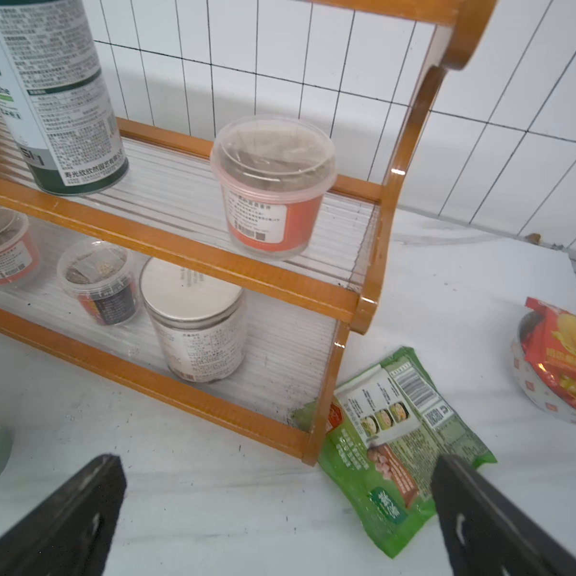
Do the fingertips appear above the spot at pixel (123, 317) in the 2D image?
no

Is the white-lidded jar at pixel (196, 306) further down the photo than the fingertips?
no

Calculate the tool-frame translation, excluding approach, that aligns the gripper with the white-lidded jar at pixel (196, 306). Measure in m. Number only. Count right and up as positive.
[-0.066, -0.034]

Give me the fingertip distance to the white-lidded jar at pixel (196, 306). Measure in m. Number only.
0.167

